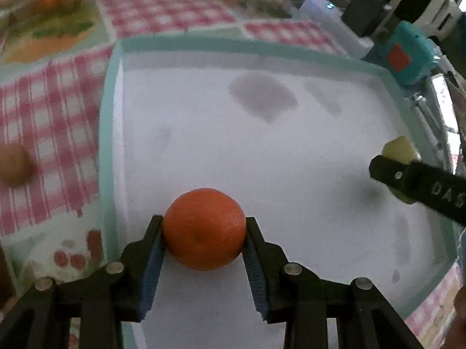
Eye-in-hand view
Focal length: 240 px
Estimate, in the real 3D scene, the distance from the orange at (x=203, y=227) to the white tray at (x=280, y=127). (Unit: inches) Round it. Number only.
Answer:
4
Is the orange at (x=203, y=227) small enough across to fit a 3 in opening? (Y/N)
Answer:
Y
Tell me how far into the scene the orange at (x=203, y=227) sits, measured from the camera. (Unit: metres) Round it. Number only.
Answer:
0.10
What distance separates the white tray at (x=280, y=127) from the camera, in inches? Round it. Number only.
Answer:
7
